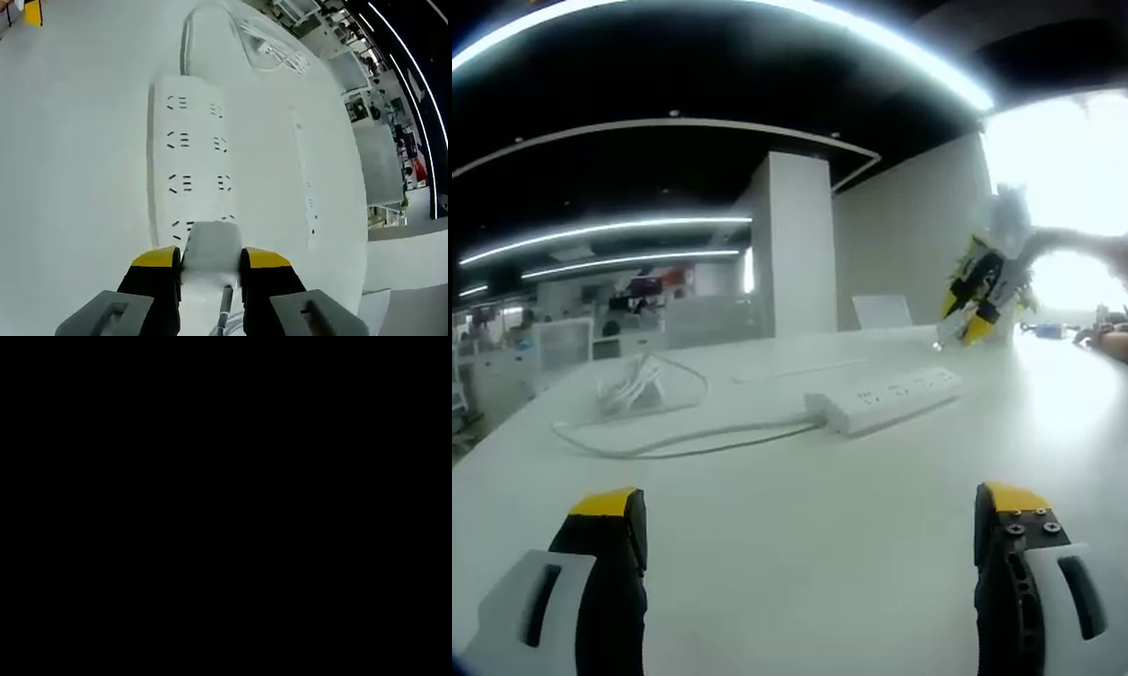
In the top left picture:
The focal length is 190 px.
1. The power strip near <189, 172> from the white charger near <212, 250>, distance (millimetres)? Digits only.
102
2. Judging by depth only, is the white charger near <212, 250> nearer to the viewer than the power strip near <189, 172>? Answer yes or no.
yes
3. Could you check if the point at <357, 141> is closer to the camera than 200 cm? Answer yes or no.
yes
